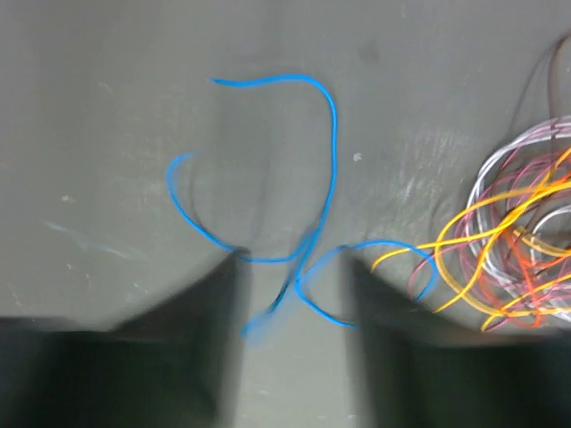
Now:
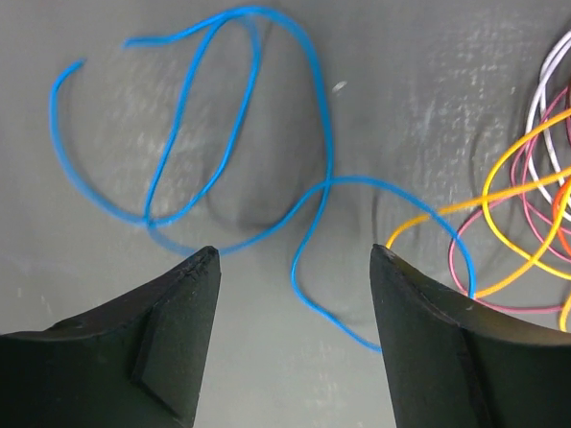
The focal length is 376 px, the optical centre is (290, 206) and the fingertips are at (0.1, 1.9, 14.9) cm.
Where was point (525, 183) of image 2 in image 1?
[462, 238]
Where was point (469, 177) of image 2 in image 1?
[428, 231]
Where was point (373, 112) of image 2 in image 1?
[375, 177]
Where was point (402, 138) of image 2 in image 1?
[390, 197]
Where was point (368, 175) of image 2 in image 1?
[365, 218]
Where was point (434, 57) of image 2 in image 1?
[418, 152]
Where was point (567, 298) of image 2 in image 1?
[481, 326]
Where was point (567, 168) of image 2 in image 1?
[486, 233]
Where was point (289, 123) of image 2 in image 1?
[317, 173]
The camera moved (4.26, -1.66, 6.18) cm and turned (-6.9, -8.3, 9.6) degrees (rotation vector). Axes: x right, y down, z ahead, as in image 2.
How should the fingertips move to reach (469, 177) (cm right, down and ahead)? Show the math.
Same point in image 1: (428, 231)
Lens distortion: small
With the camera's turn undone = (428, 231) rotated by (6.9, 8.3, -9.6) degrees = (493, 156)
Disparity in x = 493 - 469 = 24 px
Pixels from centre = 493 - 290 = 203 px
Depth = (focal length * move right - pixels from centre * move ahead) / disparity = (376 * 4.26 - 203 * 6.18) / 24 = (1601.76 - 1254.54) / 24 = 347.22 / 24 = 14.5 cm
Right of the camera = (x - centre x) * depth / focal length = (469 - 290) * 14.5 / 376 = 6.9 cm
Down from the camera = (y - centre y) * depth / focal length = (177 - 206) * 14.5 / 376 = -1.1 cm
Offset = (right, down, depth) - fingertips = (6.9, -1.1, 14.5) - (0.1, 1.9, 14.9) = (6.8, -3.0, -0.4) cm
Would closing now pinch that exact spot? no
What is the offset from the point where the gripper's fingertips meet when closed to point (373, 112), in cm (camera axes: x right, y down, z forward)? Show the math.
Same point in image 1: (375, 177)
Lens distortion: small
With the camera's turn undone = (375, 177) rotated by (6.9, 8.3, -9.6) degrees = (426, 109)
Disparity in x = 426 - 373 = 53 px
Pixels from centre = 426 - 290 = 136 px
Depth = (focal length * move right - pixels from centre * move ahead) / disparity = (376 * 4.26 - 136 * 6.18) / 53 = (1601.76 - 840.48) / 53 = 761.28 / 53 = 14.4 cm
Right of the camera = (x - centre x) * depth / focal length = (373 - 290) * 14.4 / 376 = 3.2 cm
Down from the camera = (y - centre y) * depth / focal length = (112 - 206) * 14.4 / 376 = -3.6 cm
Offset = (right, down, depth) - fingertips = (3.2, -3.6, 14.4) - (0.1, 1.9, 14.9) = (3.1, -5.5, -0.5) cm
Would closing now pinch that exact spot? no
